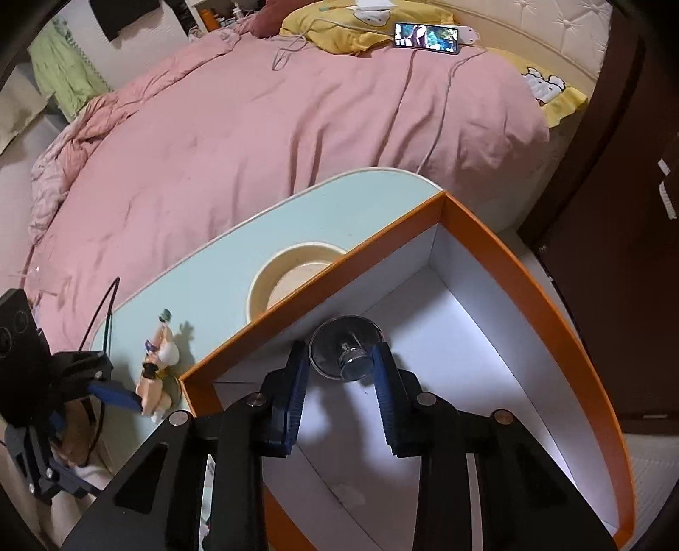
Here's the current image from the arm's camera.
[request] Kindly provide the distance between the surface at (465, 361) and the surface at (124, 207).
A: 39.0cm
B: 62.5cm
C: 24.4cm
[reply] B
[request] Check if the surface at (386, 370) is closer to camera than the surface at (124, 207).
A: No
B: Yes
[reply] B
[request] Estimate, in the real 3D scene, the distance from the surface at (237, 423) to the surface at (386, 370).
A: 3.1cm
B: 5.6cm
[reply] B
